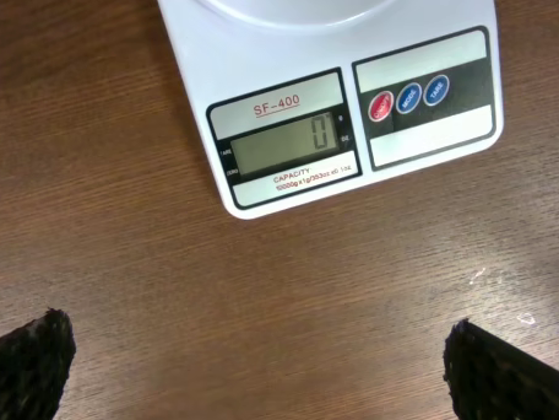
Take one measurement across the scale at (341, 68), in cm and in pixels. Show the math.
True size: about 15.4 cm
Edge pixels: (189, 99), (499, 75)
Apparent size = sqrt((499 - 189)^2 + (99 - 75)^2) = 311 px
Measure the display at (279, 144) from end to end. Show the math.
True size: about 5.2 cm
Edge pixels: (234, 157), (335, 130)
Apparent size = sqrt((335 - 234)^2 + (157 - 130)^2) = 105 px
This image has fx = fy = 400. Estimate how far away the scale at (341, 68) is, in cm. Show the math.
Distance = focal length * true size / apparent size = 400 * 15.4 / 311 = 19.8 cm
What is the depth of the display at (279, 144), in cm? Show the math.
Distance = focal length * true size / apparent size = 400 * 5.2 / 105 = 19.8 cm
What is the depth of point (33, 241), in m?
0.221
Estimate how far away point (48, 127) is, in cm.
21.0
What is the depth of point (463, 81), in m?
0.197
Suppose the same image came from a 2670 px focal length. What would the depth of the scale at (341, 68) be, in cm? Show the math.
Distance = focal length * true size / apparent size = 2670 * 15.4 / 311 = 132.2 cm
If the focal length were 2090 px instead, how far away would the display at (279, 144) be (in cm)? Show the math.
Distance = focal length * true size / apparent size = 2090 * 5.2 / 105 = 103.5 cm
